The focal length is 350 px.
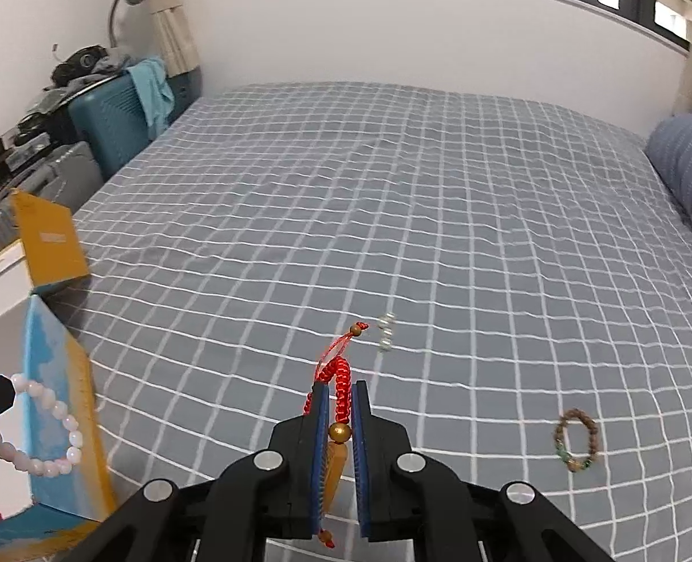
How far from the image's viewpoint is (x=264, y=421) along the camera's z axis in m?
0.305

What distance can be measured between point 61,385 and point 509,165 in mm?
857

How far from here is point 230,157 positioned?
763mm

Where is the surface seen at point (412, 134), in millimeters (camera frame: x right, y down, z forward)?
(157, -349, 780)

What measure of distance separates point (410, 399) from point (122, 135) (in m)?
1.009

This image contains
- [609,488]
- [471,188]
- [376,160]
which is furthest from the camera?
[376,160]

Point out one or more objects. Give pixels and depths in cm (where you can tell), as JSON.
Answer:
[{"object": "red cord bracelet", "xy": [337, 373]}, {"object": "grey checked bed", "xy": [449, 221], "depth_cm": 54.6}, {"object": "brown bead bracelet", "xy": [575, 440]}]

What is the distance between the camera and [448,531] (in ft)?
0.174

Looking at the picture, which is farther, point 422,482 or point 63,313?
point 63,313

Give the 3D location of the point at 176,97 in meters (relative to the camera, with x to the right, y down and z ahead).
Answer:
(-0.565, -0.631, 0.973)

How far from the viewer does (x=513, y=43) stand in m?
0.775

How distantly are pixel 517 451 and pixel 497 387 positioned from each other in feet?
0.237

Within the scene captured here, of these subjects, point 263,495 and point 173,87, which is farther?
point 173,87

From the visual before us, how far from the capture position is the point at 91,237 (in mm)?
562

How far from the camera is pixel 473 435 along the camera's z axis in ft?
0.930

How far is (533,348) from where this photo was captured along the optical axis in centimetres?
35.4

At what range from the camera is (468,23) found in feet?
2.543

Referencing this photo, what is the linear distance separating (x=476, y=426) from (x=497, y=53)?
1.017 meters
